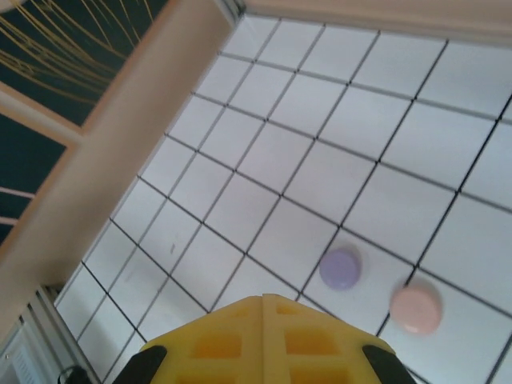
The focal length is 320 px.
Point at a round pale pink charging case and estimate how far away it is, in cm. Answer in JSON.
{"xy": [414, 308], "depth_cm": 34.1}
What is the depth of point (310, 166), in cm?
46.4
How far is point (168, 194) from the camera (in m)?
0.575
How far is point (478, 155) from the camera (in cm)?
36.8
